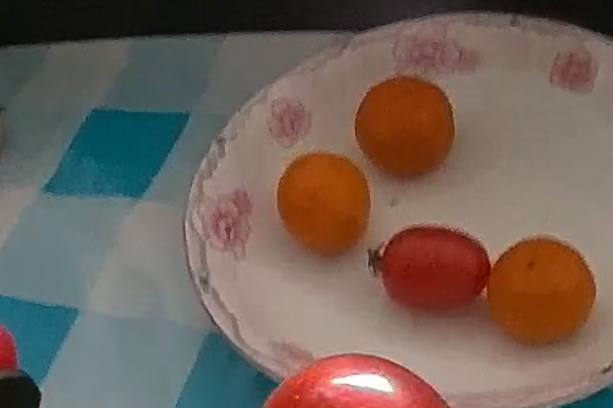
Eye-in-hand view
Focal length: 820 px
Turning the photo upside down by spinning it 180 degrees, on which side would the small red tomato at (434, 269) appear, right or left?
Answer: left
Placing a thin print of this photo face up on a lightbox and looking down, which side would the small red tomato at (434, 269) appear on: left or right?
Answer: right
